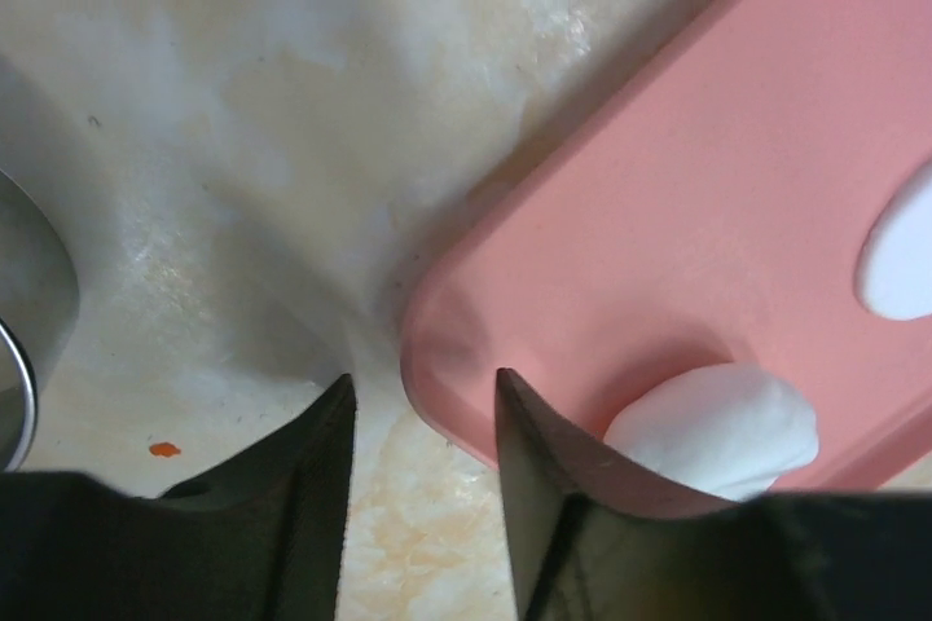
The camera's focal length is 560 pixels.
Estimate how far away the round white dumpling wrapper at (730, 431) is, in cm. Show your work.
True span ≈ 4.8 cm
Endpoints: (650, 391), (800, 466)
Apparent span = sqrt((800 - 650)^2 + (466 - 391)^2) = 168 px
Depth = focal length * true span / apparent span = 560 * 4.8 / 168 = 16.0 cm
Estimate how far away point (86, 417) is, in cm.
13.7
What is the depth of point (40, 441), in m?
0.137
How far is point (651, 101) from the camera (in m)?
0.132
